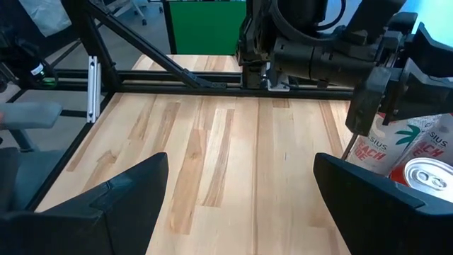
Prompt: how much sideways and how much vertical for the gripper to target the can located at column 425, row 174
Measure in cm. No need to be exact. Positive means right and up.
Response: (18, -7)

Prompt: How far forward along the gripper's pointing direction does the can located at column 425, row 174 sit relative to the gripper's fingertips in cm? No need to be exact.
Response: 9

